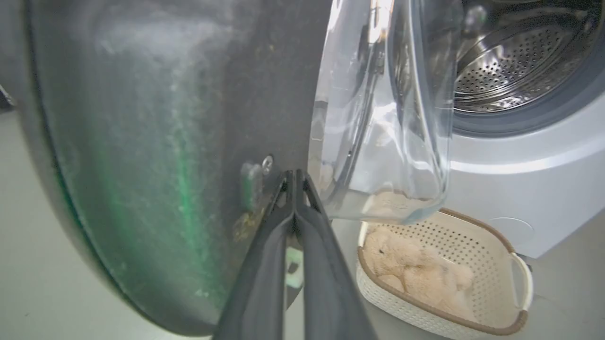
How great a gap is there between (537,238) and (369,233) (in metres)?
0.404

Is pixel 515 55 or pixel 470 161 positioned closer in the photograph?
pixel 470 161

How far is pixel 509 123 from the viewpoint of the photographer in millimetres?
427

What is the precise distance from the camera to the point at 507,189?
0.482 meters

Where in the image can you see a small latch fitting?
[250,184]

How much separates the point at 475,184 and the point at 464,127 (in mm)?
139

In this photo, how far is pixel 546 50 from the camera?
1.885 ft

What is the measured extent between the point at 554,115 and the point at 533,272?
0.434 meters

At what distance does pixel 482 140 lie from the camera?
18.42 inches

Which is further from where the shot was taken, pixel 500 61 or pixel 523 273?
pixel 500 61

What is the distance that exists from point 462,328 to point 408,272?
126 millimetres

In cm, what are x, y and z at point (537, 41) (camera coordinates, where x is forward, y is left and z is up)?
(57.6, -63.6, 33.3)

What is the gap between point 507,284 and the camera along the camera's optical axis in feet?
1.390

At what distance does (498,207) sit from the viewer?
0.517 meters

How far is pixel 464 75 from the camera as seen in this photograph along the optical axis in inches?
27.94

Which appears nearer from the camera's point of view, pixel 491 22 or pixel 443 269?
pixel 443 269

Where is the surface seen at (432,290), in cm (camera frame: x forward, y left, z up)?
(44.4, -25.7, -24.7)

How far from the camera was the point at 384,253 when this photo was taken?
0.497 meters
